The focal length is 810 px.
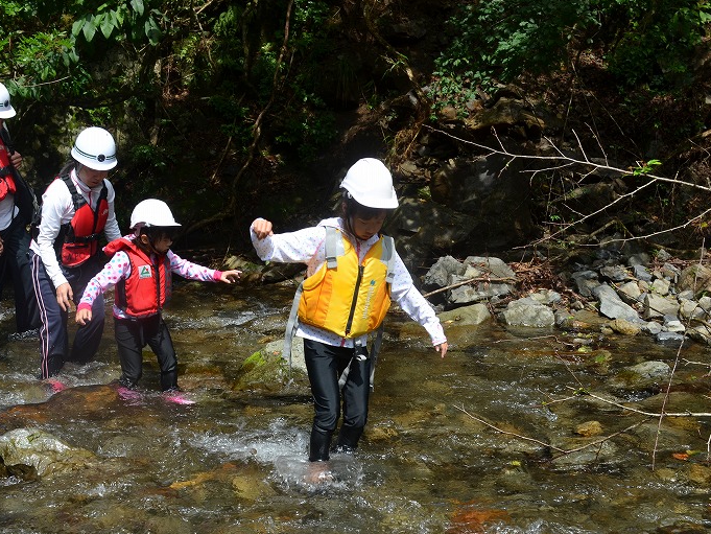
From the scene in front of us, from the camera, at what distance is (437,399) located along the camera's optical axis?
242 inches

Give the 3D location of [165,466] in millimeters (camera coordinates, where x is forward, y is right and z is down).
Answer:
(4874, -1146, 1202)

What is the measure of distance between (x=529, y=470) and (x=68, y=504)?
2640 millimetres

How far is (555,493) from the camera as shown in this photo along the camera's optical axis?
4570 mm

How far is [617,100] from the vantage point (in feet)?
38.1

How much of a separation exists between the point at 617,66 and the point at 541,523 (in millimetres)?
8881

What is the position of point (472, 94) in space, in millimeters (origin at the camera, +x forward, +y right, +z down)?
(10521, 1504, -2219)

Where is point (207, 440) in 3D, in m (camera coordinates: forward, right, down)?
(5.26, -0.96, 1.13)

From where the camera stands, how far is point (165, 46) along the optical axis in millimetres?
11221

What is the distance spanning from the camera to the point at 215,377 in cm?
666

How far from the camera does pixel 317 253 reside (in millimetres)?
4460

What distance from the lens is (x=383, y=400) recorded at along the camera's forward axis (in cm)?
613

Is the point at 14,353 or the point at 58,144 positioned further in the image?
the point at 58,144

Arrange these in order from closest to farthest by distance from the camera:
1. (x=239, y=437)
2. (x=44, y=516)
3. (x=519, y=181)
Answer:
(x=44, y=516) < (x=239, y=437) < (x=519, y=181)

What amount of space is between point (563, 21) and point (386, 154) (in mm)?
2908

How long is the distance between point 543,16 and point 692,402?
5210 millimetres

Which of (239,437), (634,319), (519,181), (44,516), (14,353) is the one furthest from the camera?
(519,181)

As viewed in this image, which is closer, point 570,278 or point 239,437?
point 239,437

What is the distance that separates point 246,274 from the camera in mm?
10060

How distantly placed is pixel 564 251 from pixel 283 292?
131 inches

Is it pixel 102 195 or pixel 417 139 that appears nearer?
pixel 102 195

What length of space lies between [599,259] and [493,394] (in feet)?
12.7

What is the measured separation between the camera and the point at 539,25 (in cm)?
949
